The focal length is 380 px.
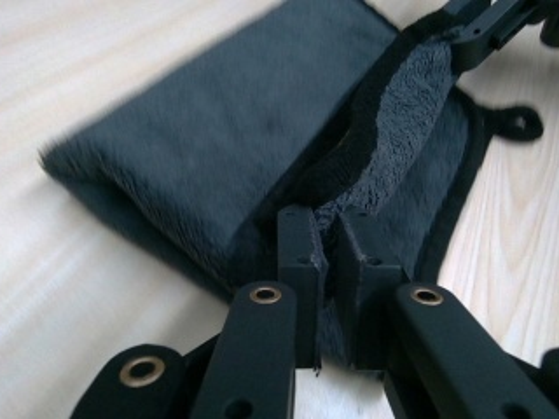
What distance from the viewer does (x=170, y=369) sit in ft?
0.183

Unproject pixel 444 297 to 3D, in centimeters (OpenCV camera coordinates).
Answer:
(3.0, 1.6, 6.8)

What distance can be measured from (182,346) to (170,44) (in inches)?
6.21

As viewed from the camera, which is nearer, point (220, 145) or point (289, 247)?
point (289, 247)

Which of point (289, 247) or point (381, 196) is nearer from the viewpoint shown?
point (289, 247)

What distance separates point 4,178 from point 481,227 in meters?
0.208

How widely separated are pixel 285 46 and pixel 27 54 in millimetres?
128

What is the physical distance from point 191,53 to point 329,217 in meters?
0.139

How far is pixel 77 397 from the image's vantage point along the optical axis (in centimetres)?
11.0

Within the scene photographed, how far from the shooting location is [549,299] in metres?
0.171

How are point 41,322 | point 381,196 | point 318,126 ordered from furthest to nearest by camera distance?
point 318,126, point 381,196, point 41,322

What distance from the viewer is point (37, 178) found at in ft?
0.474

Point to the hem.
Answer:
(360, 131)

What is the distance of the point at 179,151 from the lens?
0.150 meters

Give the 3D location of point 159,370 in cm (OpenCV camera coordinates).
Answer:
(-1.8, 2.4, 5.6)

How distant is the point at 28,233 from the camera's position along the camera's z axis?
133 mm

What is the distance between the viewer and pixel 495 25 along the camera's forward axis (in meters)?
0.180

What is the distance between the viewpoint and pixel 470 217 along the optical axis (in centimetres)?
18.8
